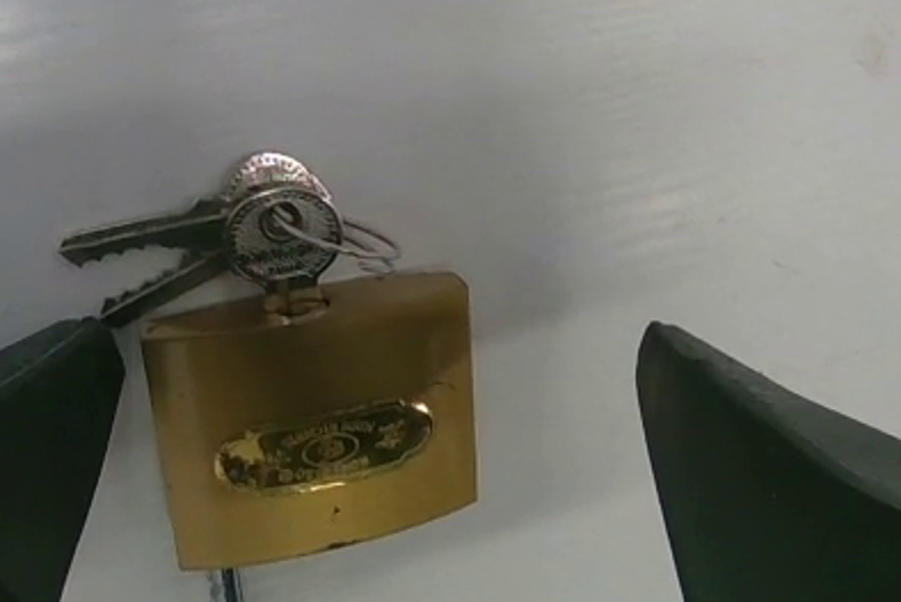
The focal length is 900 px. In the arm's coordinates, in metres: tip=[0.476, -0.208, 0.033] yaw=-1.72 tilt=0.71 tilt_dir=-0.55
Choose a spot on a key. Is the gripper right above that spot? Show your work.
Key: pixel (277, 230)
Where the gripper would land: (370, 331)
Gap right in the image ≈ -0.014 m
Gap up in the image ≈ 0.016 m
Image right, in the arm's axes = (cos(yaw), sin(yaw)) = (cos(-1.72), sin(-1.72)) = (-0.149, -0.989)
Image up, in the arm's axes = (-sin(yaw), cos(yaw)) = (0.989, -0.149)
Move = gap right × image right + gap up × image up = -0.014 × (-0.149, -0.989) + 0.016 × (0.989, -0.149) = (0.018, 0.011) m
Target = tip + move = (0.476, -0.208) + (0.018, 0.011) = (0.494, -0.197) m
Distance to move = √(0.018² + 0.011²) = 0.021 m
Lined up (within 0.02 m)? 0.021 ≥ 0.02, so no
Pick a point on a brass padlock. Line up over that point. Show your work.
Brass padlock: pixel (312, 447)
Where the gripper would land: (370, 331)
Gap right in the image ≈ -0.011 m
Gap up in the image ≈ -0.020 m
Image right, in the arm's axes = (cos(yaw), sin(yaw)) = (cos(-1.72), sin(-1.72)) = (-0.149, -0.989)
Image up, in the arm's axes = (-sin(yaw), cos(yaw)) = (0.989, -0.149)
Move = gap right × image right + gap up × image up = -0.011 × (-0.149, -0.989) + (-0.020) × (0.989, -0.149) = (-0.018, 0.014) m
Target = tip + move = (0.476, -0.208) + (-0.018, 0.014) = (0.458, -0.194) m
Distance to move = √((-0.018)² + 0.014²) = 0.023 m
Lined up already (within 0.02 m)? 0.023 ≥ 0.02, so no
